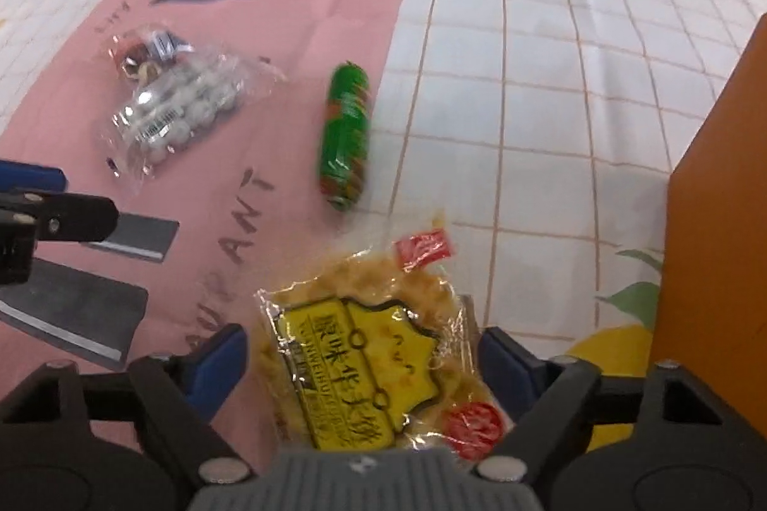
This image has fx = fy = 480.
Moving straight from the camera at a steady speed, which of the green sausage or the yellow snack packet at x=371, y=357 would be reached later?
the green sausage
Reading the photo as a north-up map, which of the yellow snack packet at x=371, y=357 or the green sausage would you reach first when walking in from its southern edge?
the yellow snack packet
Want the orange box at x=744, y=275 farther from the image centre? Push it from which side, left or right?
left
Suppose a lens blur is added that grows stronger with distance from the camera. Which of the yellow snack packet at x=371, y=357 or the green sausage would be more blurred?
the green sausage
